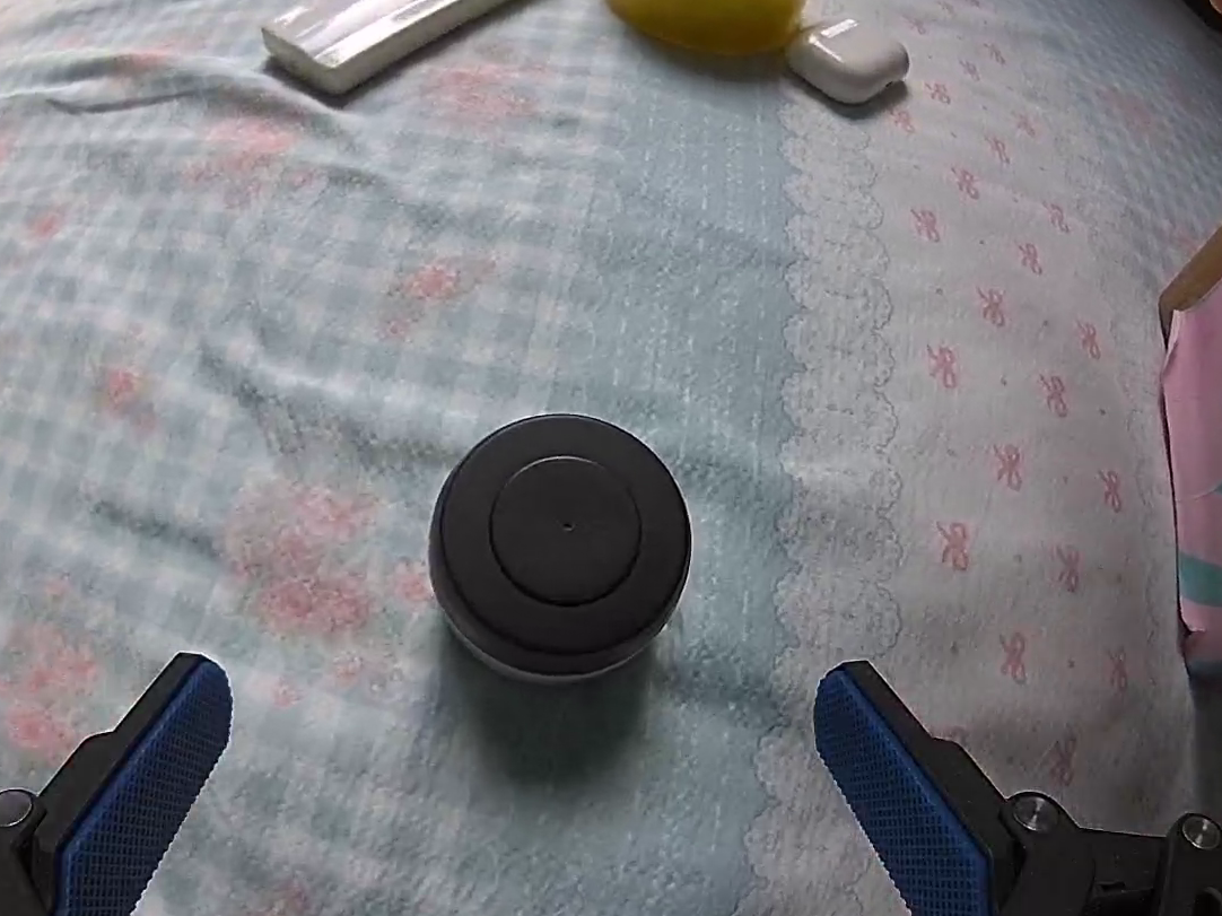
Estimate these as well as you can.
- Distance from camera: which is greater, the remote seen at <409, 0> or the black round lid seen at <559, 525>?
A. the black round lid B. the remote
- B
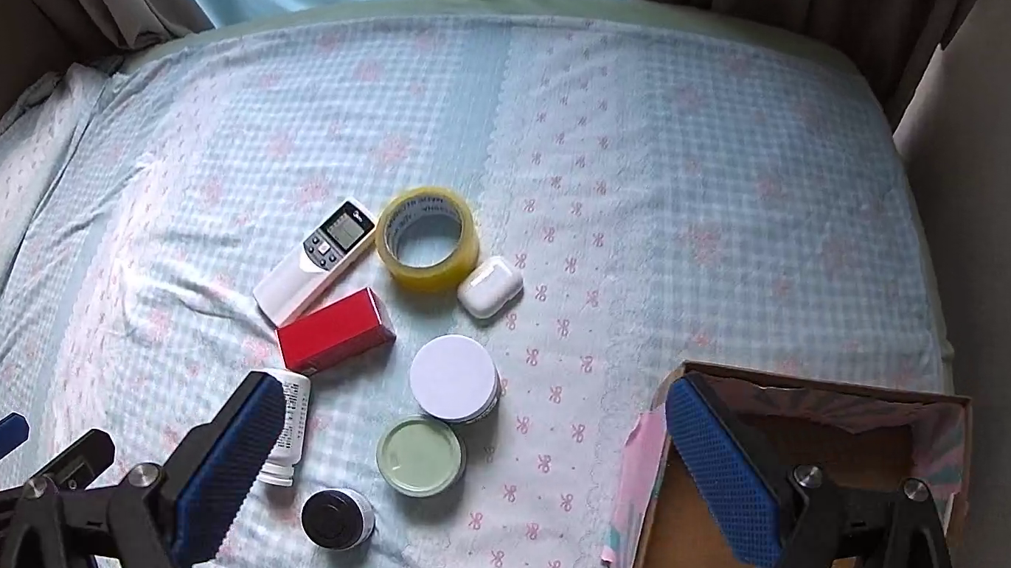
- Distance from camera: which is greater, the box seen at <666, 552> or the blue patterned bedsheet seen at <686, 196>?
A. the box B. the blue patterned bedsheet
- B
